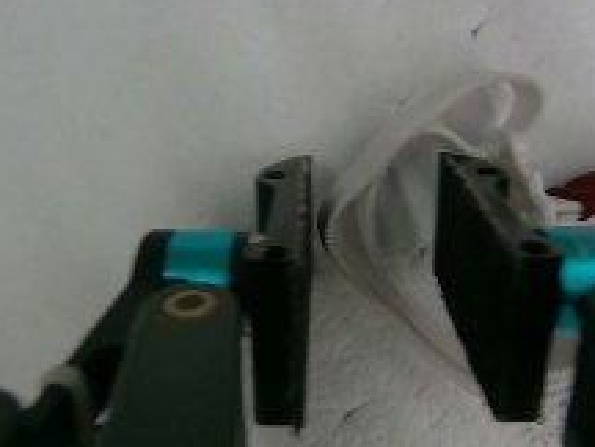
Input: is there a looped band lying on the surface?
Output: yes, a looped band is lying on the surface.
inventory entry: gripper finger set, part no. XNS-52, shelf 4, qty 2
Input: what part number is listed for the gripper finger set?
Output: the part number listed is XNS-52.
Input: For this photo, is the spot at (x=163, y=304) or the spot at (x=139, y=233) closer to the camera?
Output: The spot at (x=163, y=304).
Input: Tell me: the spot at (x=417, y=122) or the spot at (x=172, y=266), which is nearer the camera?
Output: The spot at (x=172, y=266).
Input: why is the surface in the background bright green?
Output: it's not green, it's whitish grey.
Input: What's the depth to the spot at (x=323, y=351), in inches?
Output: ~4.5 inches.
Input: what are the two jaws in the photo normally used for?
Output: they're normally used to grip and hold things.
Input: How much distance separates the camera from the spot at (x=210, y=142), in inches?
Output: ~4.3 inches.
